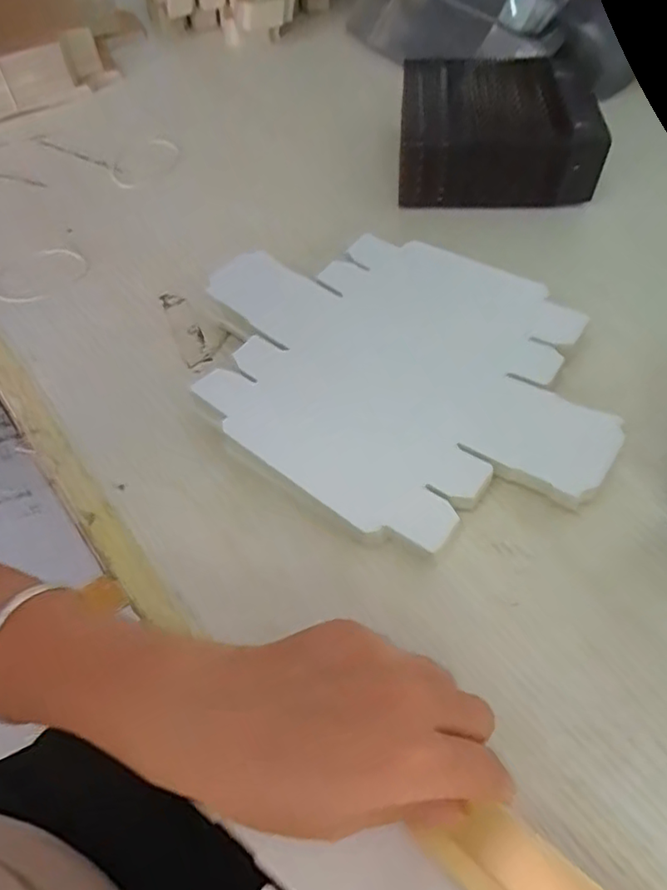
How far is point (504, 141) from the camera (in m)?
0.413
